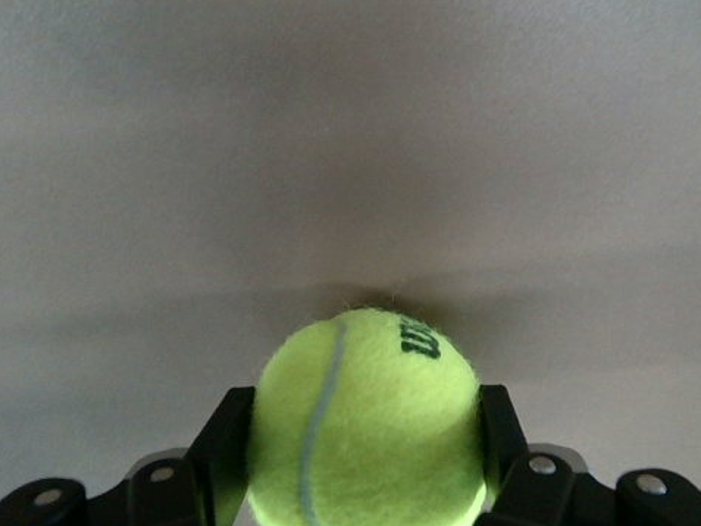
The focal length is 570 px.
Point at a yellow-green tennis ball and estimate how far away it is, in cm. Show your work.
Pixel: (366, 442)
Endpoints: (252, 431), (479, 431)
Size in pixels = 479 - 252 = 227 px
True size ~ 5.5 cm
Depth = focal length * true size / size in pixels = 570 * 5.5 / 227 = 13.8 cm
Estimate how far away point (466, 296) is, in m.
0.17
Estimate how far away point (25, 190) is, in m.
0.16
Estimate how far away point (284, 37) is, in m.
0.14
